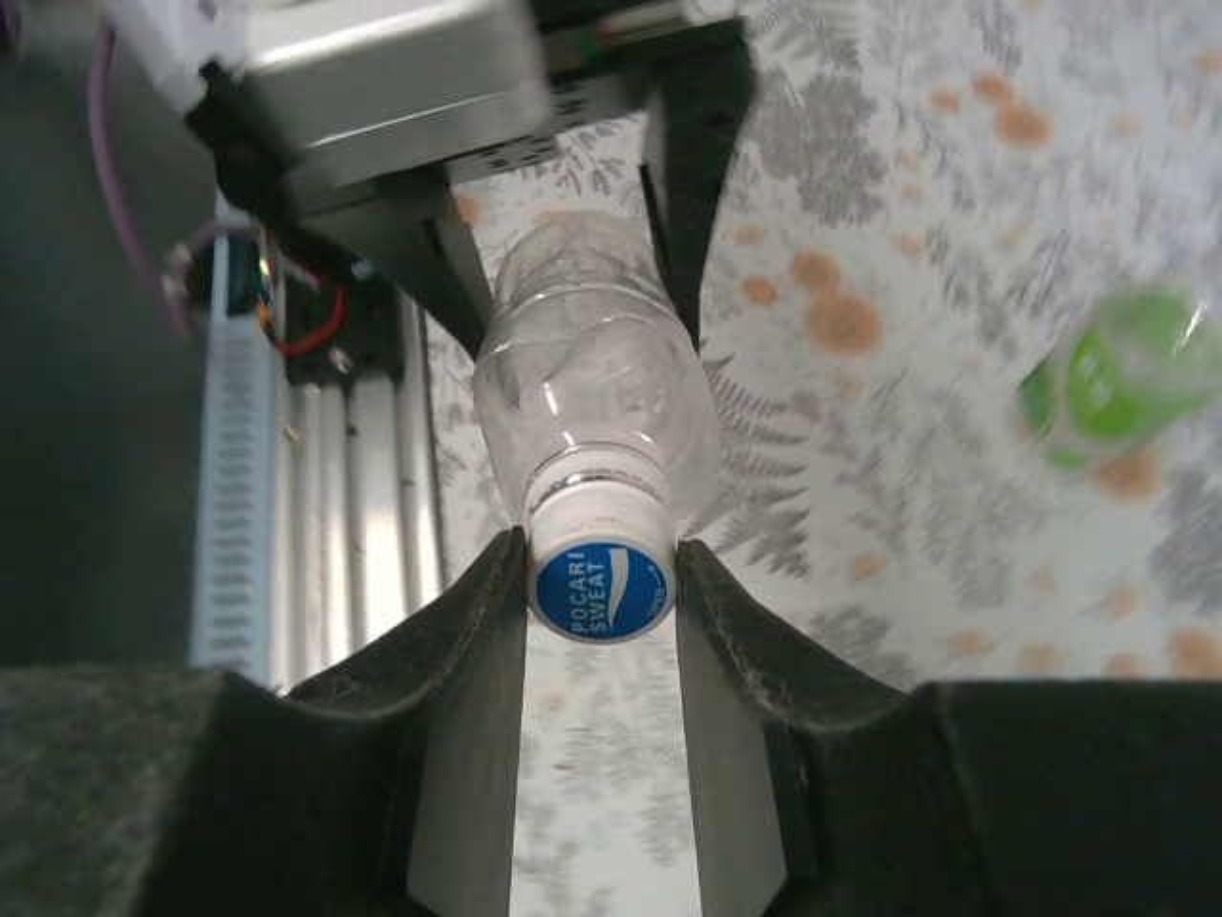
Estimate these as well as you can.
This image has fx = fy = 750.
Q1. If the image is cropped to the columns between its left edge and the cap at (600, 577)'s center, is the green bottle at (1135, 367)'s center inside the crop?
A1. no

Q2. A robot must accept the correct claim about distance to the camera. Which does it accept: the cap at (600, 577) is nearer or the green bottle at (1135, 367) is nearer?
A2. the cap is nearer

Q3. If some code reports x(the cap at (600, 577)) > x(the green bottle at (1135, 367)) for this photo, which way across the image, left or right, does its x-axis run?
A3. left

